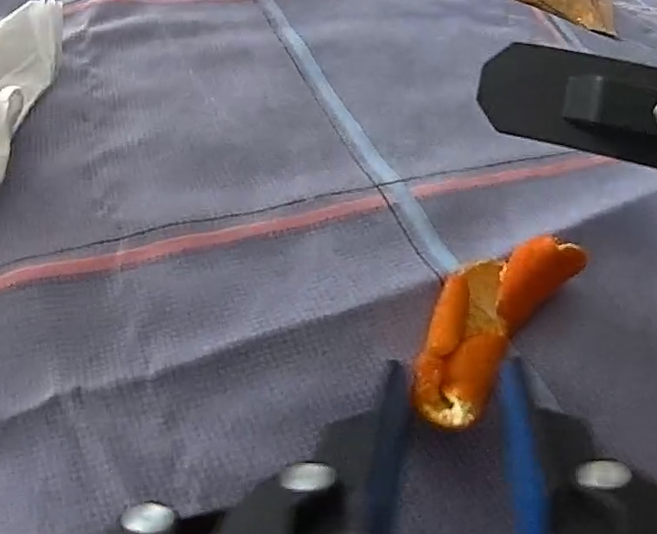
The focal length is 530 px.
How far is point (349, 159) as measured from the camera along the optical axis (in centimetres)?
17.3

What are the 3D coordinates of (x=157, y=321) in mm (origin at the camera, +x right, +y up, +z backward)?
(-43, -14, -128)

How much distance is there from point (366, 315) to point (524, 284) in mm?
43

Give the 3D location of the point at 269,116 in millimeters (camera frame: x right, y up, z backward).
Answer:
(-22, 51, -180)

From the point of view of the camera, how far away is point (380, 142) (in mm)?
181

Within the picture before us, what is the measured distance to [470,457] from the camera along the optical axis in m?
0.117

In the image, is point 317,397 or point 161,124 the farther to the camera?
point 161,124

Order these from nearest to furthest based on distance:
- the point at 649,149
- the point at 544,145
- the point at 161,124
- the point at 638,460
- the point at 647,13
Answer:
the point at 649,149
the point at 638,460
the point at 161,124
the point at 544,145
the point at 647,13

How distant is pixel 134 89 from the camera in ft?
0.584

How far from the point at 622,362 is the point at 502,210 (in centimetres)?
6.4

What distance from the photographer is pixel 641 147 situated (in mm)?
77

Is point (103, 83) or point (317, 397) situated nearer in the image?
point (317, 397)

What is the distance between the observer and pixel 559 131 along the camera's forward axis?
8.9cm

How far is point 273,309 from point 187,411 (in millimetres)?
35

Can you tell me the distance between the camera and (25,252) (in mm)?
132

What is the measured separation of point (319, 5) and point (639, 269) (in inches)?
7.36

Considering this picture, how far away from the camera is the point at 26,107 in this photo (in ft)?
0.523
